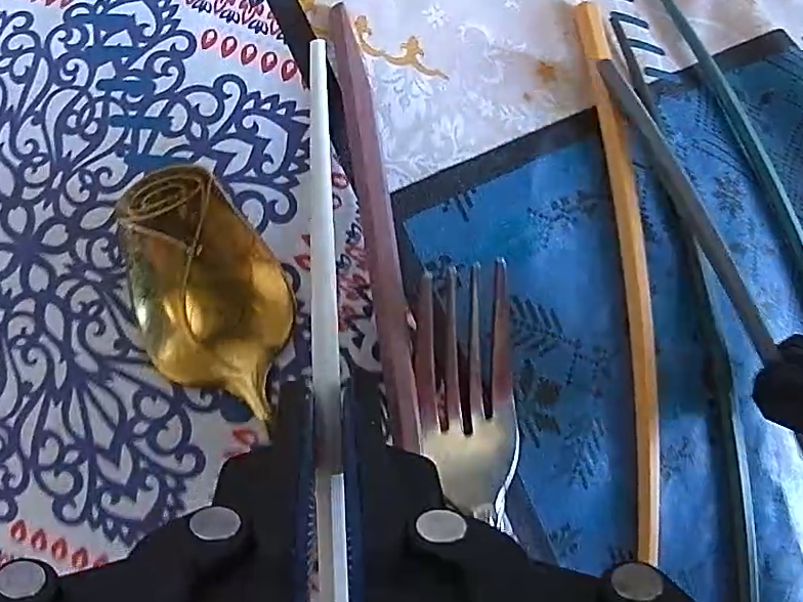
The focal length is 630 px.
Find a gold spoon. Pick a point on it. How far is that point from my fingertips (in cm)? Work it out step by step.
Where the fingertips would meet: pixel (330, 408), depth ≈ 13.1 cm
Gold spoon: pixel (203, 292), depth ≈ 12.3 cm
Forward = object depth − fingertip depth = 12.3 − 13.1 = -0.8 cm
Right of the fingertips ≈ -2.5 cm
Down from the fingertips ≈ -2.5 cm
Total distance = √(forward² + right² + down²) = √((-0.8)² + (-2.5)² + (-2.5)²) = 3.6 cm
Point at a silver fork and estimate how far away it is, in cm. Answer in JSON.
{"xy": [469, 394], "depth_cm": 14.0}
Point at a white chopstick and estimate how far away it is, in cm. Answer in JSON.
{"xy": [323, 220], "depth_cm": 12.8}
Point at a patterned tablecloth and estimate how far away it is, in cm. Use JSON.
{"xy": [3, 159], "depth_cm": 13.3}
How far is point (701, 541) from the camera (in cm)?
14.4
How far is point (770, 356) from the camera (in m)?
0.14
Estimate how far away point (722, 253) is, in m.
0.16
